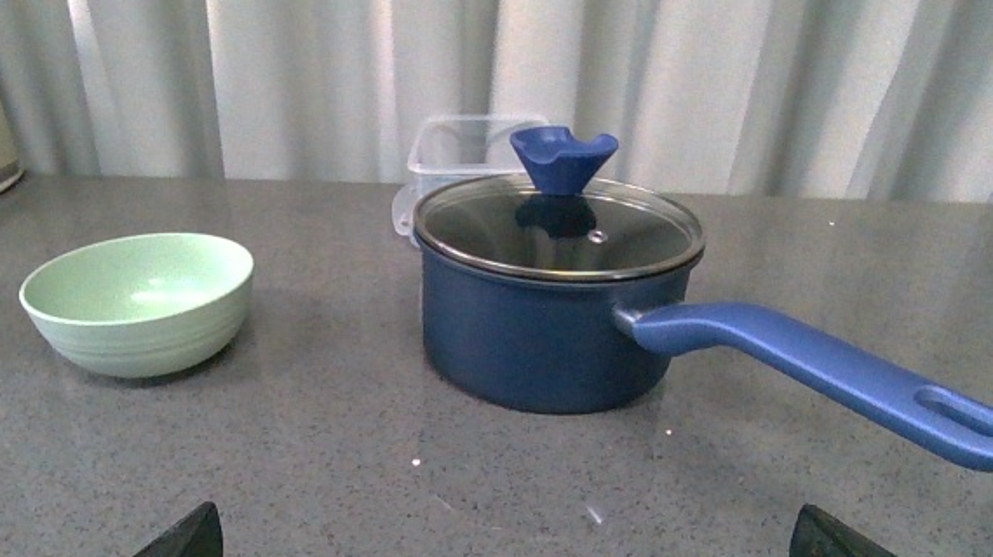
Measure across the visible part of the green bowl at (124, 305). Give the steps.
Actual span ≈ 12.3 cm
Opposite edges: (23, 305), (248, 305)
Span in the image = 248 - 23 = 225 px
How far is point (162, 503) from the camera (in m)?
0.327
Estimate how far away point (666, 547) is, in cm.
30.4
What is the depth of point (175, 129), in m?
0.787
